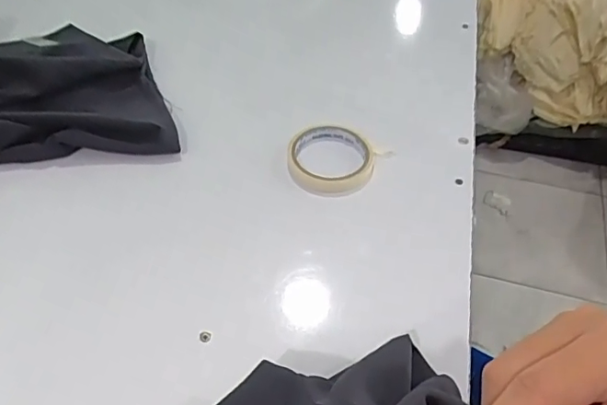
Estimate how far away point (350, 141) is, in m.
0.541
